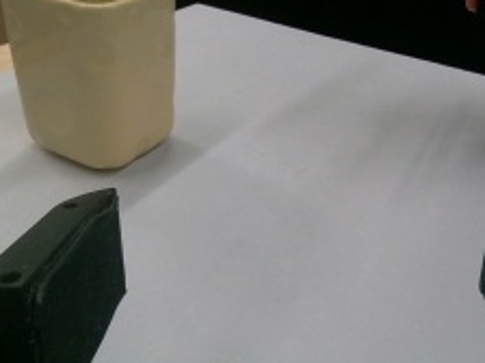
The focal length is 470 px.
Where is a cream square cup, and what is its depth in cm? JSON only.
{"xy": [92, 29], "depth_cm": 25.6}
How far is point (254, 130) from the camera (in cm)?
38.5
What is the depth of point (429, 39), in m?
0.75
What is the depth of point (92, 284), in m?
0.09
